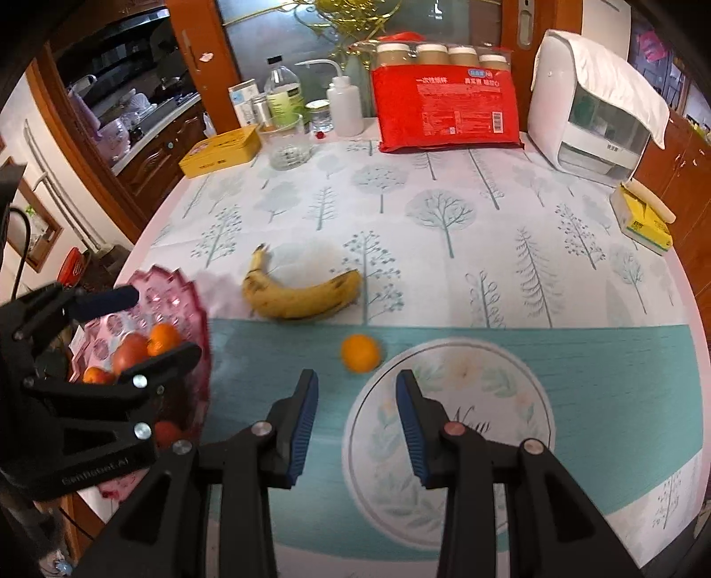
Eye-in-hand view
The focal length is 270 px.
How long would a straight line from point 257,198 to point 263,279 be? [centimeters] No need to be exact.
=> Around 20 cm, point to point.
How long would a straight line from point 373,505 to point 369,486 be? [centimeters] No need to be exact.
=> Around 2 cm, point to point.
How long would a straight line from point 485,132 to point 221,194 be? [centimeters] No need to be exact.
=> Around 50 cm, point to point.
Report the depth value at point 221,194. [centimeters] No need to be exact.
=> 43 cm, roughly.
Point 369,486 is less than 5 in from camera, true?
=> No
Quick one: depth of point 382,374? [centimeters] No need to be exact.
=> Roughly 25 cm from the viewpoint.
